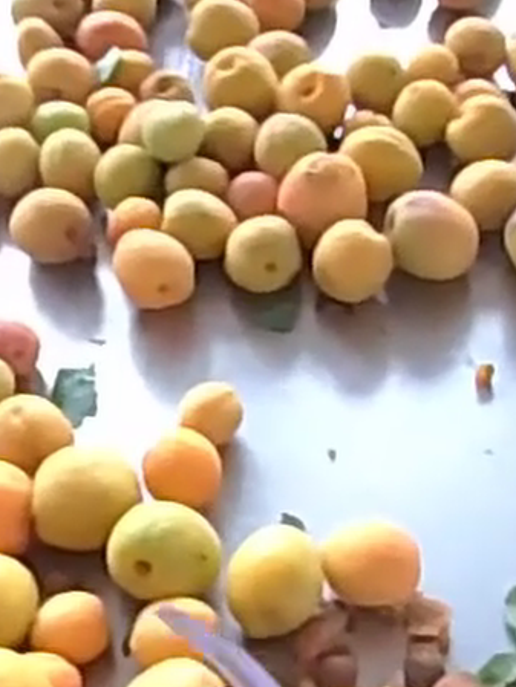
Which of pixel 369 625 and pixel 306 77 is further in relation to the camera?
pixel 306 77

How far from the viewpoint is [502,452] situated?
58.0 centimetres

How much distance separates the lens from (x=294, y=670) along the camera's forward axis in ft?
1.609

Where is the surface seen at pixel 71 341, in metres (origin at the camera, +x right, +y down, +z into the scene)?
(-0.102, -0.001, 0.655)

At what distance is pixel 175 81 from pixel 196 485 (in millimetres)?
293

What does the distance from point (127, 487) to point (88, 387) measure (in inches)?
3.85

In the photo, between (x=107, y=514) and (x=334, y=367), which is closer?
(x=107, y=514)

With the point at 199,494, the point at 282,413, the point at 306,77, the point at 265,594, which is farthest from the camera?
the point at 306,77

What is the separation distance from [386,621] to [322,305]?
0.213 m

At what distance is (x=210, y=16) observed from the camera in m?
0.772

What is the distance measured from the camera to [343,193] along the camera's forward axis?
0.658 meters

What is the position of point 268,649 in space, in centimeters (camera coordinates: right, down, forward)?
(0.5, 13.1, 50.3)

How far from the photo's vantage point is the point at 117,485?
52.6cm

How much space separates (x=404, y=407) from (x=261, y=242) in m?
0.117

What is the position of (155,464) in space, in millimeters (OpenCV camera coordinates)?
(-47, 56, 549)

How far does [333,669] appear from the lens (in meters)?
0.487

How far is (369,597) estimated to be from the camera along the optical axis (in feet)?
1.653

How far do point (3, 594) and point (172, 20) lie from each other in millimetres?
481

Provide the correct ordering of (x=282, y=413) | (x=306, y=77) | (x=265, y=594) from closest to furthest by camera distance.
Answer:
(x=265, y=594) → (x=282, y=413) → (x=306, y=77)

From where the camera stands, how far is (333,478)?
1.882ft

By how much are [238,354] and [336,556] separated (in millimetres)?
171

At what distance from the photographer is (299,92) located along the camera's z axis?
714 millimetres

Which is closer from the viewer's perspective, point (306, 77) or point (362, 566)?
point (362, 566)
